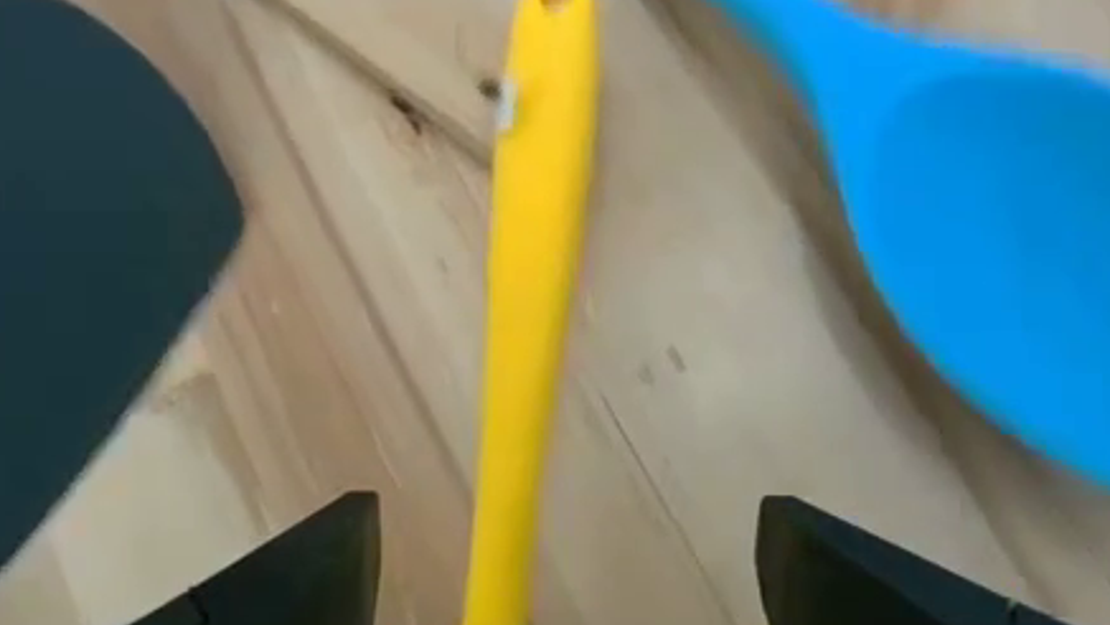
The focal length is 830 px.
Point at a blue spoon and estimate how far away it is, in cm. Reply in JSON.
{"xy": [1050, 283], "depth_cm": 12.9}
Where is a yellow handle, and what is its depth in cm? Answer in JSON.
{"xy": [532, 308], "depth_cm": 13.9}
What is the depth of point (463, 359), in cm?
15.6
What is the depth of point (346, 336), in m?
0.161
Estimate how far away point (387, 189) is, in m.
0.166
